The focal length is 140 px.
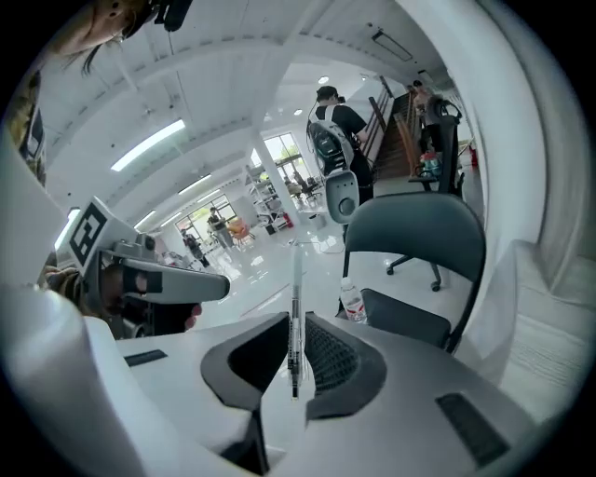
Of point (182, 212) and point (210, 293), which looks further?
point (182, 212)

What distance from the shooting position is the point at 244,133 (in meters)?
2.713

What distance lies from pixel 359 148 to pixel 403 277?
108.7cm

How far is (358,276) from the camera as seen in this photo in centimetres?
123.9

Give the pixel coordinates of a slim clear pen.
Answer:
(295,276)

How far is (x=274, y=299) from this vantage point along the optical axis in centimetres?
158.5

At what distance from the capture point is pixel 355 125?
0.887 meters

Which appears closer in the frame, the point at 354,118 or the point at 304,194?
the point at 354,118

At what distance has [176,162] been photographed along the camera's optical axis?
2251 millimetres

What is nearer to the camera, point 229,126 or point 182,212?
point 229,126

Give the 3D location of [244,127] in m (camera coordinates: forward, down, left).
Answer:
(2.485, -2.495, 1.205)

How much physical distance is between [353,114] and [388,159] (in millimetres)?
2908

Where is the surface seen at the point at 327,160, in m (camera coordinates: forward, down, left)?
(1.096, -0.683, -0.239)

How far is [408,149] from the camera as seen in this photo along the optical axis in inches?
86.08

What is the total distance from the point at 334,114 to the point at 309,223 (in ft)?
7.960

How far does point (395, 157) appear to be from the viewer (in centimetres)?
269.4

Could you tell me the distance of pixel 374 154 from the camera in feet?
10.541

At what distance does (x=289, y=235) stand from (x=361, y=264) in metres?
2.055
